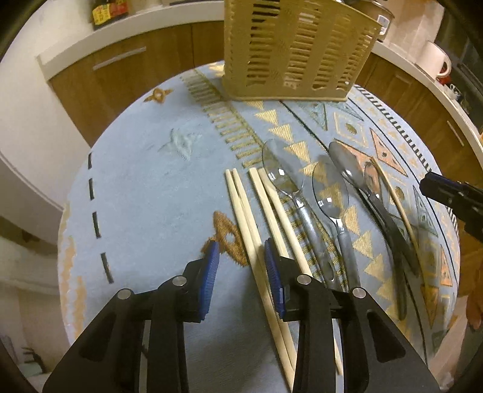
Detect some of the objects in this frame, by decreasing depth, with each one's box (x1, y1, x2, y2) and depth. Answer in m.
1. clear plastic spoon: [262, 139, 342, 291]; 0.161 m
2. clear plastic spoon: [312, 156, 360, 289]; 0.153 m
3. dark gray spoon: [328, 141, 421, 277]; 0.149 m
4. wooden chopstick: [249, 167, 289, 258]; 0.134 m

